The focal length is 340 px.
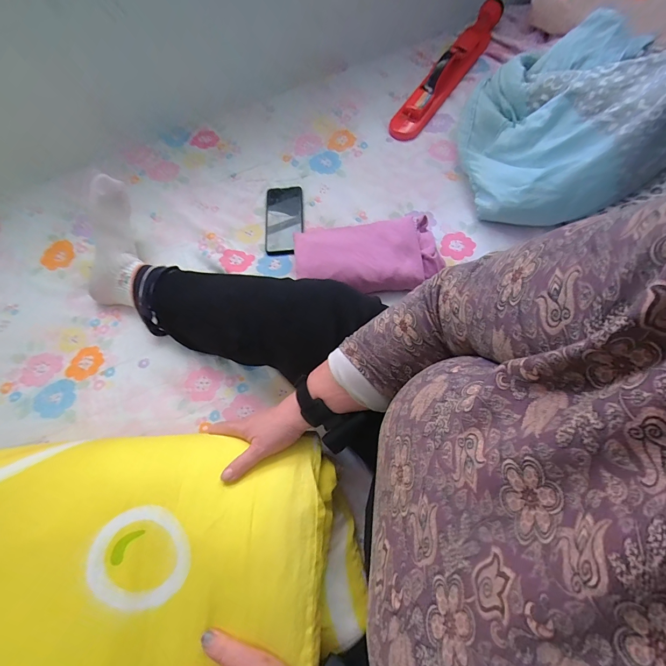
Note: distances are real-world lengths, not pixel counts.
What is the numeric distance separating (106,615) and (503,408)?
45.9cm

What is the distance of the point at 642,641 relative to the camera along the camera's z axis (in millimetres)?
152

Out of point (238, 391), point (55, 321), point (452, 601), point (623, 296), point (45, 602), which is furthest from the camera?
point (55, 321)

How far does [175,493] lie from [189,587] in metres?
0.102

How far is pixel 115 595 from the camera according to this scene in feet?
1.225

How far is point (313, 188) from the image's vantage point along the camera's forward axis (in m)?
0.754

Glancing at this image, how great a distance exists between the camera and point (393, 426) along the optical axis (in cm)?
30.7

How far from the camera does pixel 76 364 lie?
622 millimetres

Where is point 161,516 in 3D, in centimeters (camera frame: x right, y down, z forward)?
(-20.4, 21.8, 40.7)

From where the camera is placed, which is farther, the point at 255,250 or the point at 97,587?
the point at 255,250

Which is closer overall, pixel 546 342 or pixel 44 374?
pixel 546 342

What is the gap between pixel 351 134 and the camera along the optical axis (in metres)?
0.794

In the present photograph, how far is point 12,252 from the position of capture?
0.720 m

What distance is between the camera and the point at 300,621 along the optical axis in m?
0.372

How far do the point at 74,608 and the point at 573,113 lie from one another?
968 millimetres

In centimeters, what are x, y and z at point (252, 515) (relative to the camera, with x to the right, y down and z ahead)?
(-9.6, 21.6, 40.6)

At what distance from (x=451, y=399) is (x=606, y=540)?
0.124m

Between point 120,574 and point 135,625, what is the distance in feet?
0.177

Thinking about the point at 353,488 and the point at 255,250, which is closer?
the point at 353,488

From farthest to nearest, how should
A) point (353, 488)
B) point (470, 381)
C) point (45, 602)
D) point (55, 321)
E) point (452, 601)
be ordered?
point (55, 321)
point (353, 488)
point (45, 602)
point (470, 381)
point (452, 601)

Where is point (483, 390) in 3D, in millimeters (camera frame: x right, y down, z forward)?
(106, 41, 241)

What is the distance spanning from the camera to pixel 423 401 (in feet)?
0.960

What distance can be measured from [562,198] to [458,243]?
0.181m
